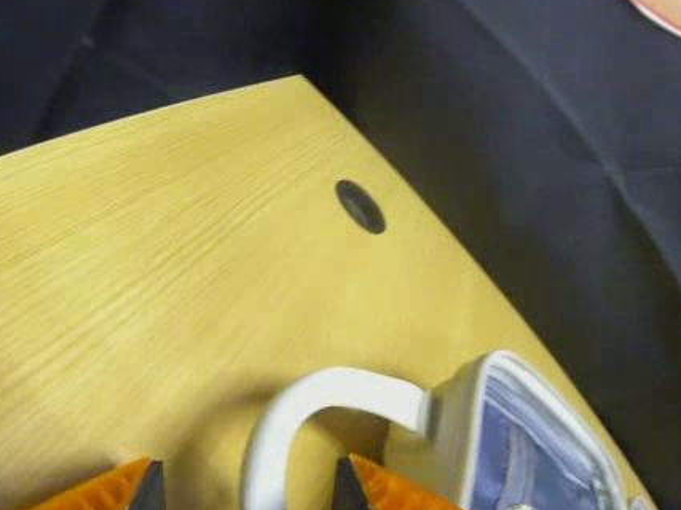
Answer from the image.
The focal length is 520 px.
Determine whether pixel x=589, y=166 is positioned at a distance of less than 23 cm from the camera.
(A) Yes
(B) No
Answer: B
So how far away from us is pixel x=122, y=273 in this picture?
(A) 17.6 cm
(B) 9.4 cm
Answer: A
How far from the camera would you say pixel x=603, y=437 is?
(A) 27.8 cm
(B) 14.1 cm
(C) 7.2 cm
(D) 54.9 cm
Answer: D
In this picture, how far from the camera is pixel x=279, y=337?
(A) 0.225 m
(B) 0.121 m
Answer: A
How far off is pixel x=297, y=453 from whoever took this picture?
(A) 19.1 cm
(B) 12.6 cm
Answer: A
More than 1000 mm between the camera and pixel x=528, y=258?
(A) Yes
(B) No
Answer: B
